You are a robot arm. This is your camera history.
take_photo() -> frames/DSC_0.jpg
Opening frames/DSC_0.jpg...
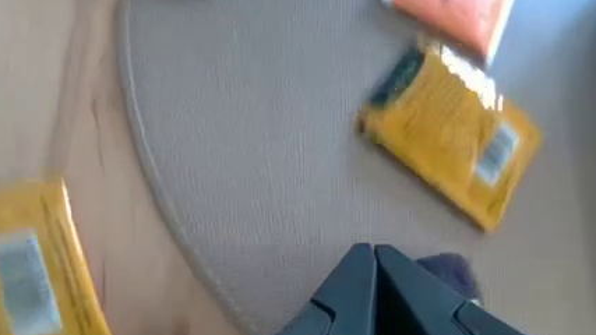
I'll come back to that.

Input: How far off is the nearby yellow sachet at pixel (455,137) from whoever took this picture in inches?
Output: Around 7.5 inches.
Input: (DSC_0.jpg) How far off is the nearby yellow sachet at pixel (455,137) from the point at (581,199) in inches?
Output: Around 2.8 inches.
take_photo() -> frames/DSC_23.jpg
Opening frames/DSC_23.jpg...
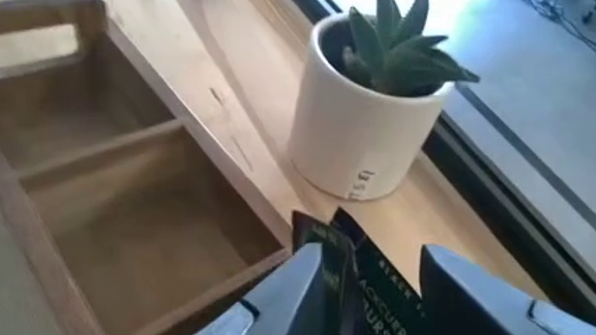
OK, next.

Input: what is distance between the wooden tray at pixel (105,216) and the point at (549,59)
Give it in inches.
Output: Around 98.0 inches.
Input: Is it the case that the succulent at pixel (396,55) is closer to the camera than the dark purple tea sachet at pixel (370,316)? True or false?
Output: False.
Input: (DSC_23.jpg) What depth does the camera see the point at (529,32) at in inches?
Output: Around 93.7 inches.
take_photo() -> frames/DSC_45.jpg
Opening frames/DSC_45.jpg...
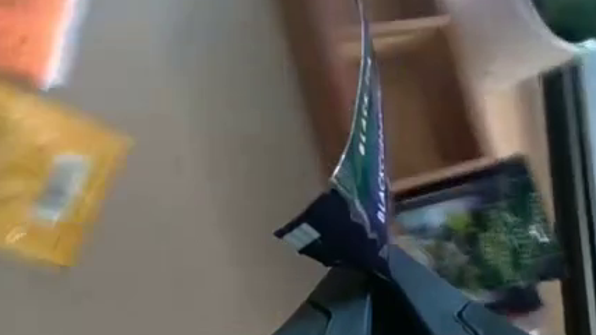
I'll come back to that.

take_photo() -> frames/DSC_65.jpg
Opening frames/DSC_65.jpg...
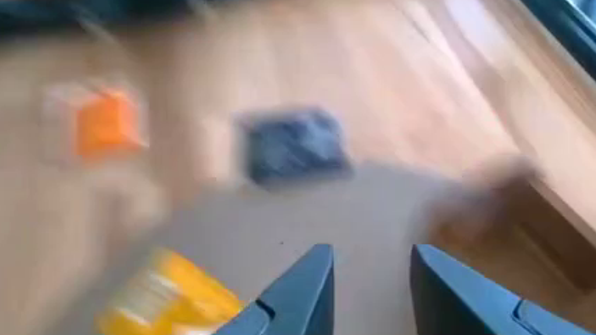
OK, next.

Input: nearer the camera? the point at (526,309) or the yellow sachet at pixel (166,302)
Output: The point at (526,309).
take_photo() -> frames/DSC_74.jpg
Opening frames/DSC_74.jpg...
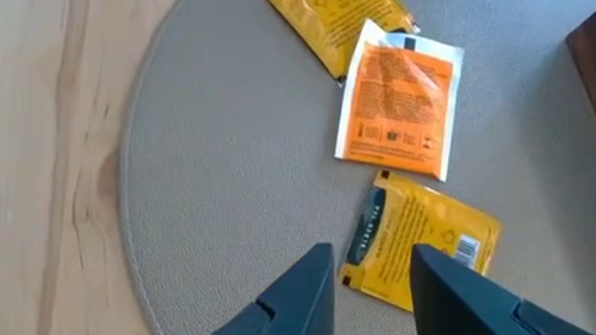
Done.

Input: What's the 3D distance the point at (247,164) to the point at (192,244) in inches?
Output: Around 1.9 inches.
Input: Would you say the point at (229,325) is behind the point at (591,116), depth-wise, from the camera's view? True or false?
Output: False.
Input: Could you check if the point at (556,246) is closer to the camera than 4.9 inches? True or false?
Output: False.
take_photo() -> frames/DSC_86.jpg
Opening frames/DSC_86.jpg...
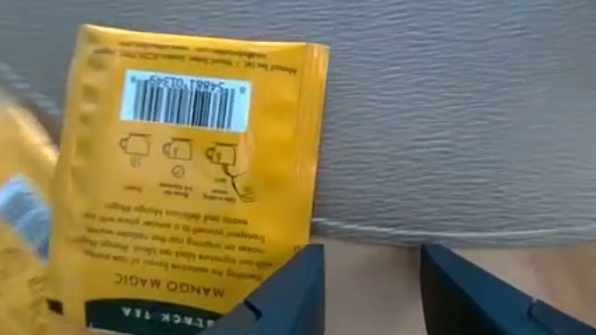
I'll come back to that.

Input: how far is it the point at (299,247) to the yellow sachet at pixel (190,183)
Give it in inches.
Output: Around 1.1 inches.
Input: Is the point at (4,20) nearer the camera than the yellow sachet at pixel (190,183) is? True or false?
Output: False.
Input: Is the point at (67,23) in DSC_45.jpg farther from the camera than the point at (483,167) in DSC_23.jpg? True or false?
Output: False.
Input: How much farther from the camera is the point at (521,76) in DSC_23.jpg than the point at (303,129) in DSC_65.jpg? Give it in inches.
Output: 66.6 inches.
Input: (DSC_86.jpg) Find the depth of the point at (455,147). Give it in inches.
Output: Around 4.1 inches.
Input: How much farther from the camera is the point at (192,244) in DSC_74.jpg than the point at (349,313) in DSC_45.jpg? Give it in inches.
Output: 6.1 inches.
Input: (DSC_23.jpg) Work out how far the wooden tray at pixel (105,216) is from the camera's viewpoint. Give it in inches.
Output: Around 8.1 inches.
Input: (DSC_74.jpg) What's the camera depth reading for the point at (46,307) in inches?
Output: Around 8.2 inches.
